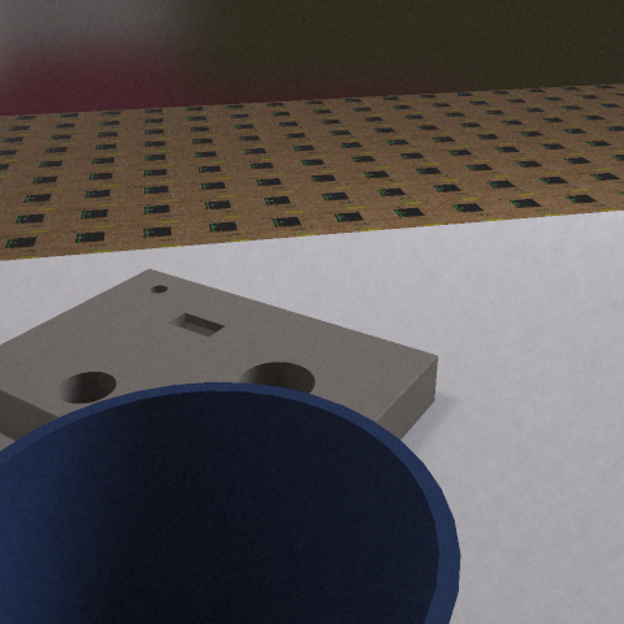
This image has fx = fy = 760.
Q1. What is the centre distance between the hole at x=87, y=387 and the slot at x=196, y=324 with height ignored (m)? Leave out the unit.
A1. 0.053

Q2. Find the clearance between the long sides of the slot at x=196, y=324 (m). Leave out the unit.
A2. 0.010

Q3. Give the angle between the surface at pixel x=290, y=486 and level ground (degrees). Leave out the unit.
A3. 81

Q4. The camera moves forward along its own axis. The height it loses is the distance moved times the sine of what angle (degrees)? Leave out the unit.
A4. 28

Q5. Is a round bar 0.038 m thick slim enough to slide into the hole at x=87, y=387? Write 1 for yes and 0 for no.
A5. 0

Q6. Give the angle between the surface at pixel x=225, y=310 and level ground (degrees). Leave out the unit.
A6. 0

